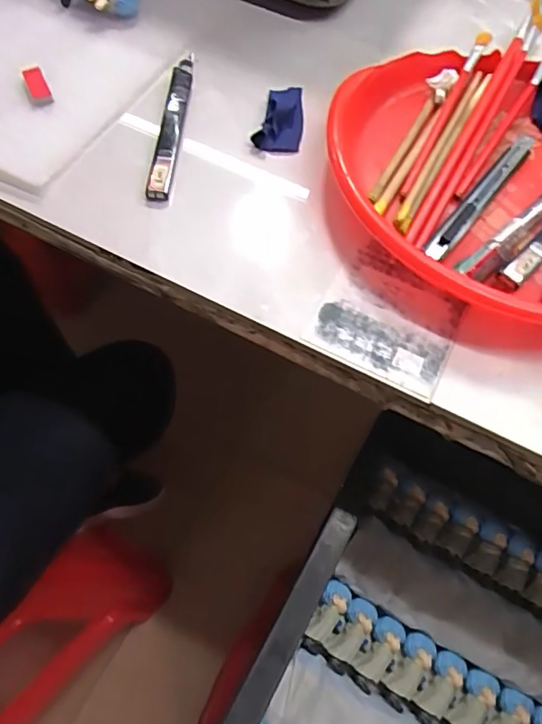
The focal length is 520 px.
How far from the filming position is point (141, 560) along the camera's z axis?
88.0 cm

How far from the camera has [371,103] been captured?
372 millimetres

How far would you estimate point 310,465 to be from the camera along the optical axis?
3.314ft

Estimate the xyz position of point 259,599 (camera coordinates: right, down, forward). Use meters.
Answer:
(-0.021, 0.446, 0.968)

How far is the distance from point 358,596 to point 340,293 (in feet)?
0.974

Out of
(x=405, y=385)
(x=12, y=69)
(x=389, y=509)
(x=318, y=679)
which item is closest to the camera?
(x=405, y=385)

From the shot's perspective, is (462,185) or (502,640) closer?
(462,185)

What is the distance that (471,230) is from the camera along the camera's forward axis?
32.8 centimetres

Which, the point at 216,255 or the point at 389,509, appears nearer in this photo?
the point at 216,255

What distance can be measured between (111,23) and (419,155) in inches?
10.73

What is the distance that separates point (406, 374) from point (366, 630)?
276mm

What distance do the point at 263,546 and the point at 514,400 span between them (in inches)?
31.96

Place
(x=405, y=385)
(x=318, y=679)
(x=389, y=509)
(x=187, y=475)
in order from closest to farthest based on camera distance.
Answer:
(x=405, y=385)
(x=318, y=679)
(x=389, y=509)
(x=187, y=475)

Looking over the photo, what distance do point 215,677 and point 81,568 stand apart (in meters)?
0.376

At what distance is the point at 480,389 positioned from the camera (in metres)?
0.289

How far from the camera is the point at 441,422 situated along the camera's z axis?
0.294 meters

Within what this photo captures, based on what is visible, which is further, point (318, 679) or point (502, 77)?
point (318, 679)

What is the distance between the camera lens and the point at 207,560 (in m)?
1.013

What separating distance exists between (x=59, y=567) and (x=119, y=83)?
58.3 cm

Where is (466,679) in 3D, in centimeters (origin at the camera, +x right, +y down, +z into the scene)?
(16.6, 26.9, 43.7)

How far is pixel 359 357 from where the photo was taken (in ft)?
0.970

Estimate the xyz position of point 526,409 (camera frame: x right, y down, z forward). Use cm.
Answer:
(14.1, 2.6, 28.4)

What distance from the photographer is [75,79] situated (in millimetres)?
379
